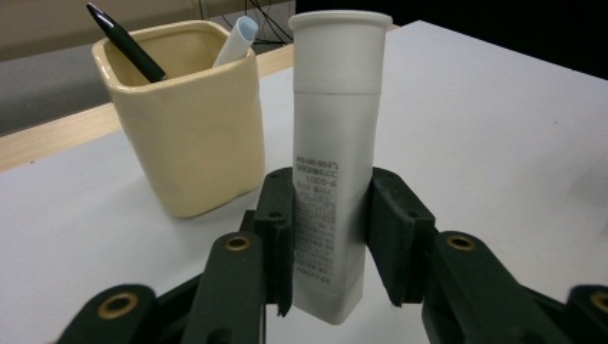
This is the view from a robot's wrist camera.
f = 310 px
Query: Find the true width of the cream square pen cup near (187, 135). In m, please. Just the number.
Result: 0.082
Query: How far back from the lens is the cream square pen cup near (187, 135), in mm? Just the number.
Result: 180
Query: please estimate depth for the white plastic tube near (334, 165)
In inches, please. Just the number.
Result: 3.4
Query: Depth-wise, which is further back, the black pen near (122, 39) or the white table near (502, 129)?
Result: white table
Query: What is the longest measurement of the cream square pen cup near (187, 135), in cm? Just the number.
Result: 12.9
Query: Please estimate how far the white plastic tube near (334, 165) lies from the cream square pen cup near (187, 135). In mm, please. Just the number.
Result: 123
